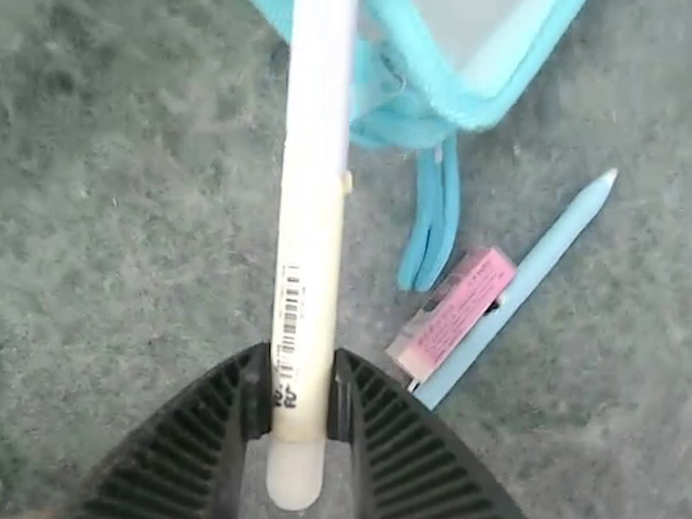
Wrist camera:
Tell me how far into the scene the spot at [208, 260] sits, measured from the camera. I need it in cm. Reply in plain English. Looking through the camera, the spot at [208, 260] is about 22.9 centimeters away.
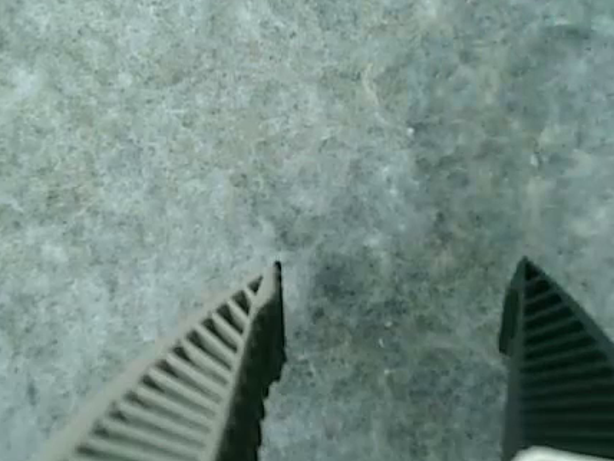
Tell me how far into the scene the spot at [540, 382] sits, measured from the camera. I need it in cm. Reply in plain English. Looking through the camera, the spot at [540, 382] is about 10.1 centimeters away.
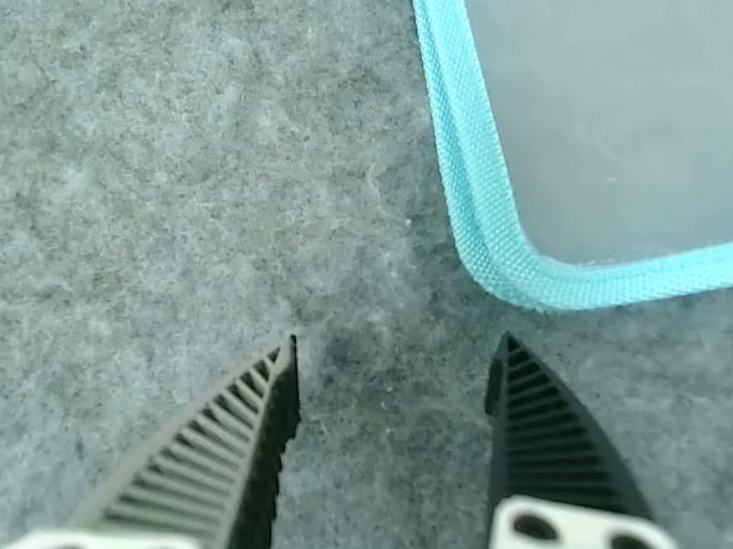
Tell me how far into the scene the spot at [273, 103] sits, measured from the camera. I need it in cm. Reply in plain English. Looking through the camera, the spot at [273, 103] is about 18.4 centimeters away.
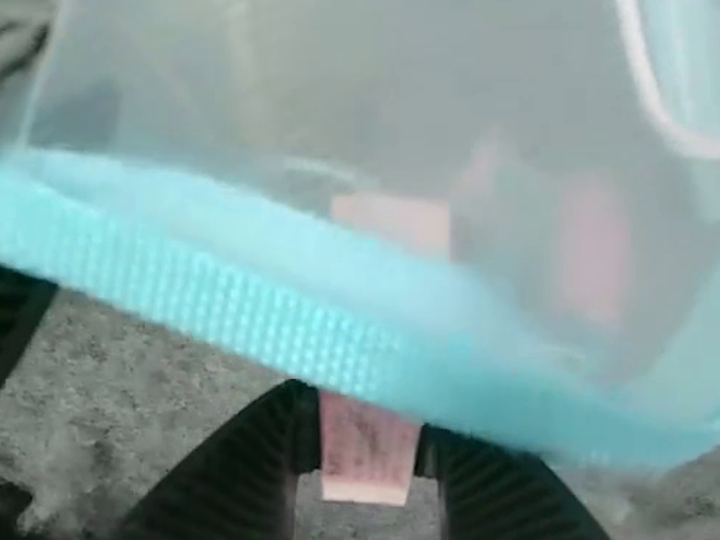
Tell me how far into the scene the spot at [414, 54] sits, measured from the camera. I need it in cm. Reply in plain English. Looking through the camera, the spot at [414, 54] is about 17.2 centimeters away.
